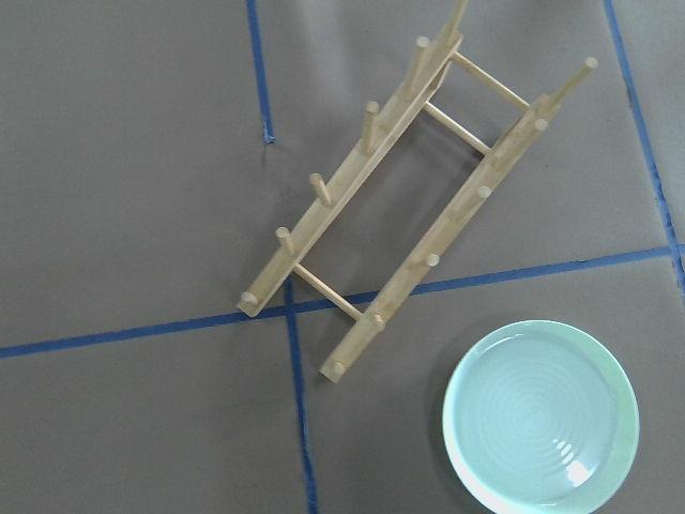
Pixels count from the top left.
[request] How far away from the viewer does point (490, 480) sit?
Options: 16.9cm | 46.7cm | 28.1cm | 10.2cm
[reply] 46.7cm
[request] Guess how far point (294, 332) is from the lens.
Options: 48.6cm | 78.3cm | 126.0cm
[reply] 48.6cm
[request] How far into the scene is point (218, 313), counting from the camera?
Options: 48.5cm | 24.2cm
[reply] 48.5cm
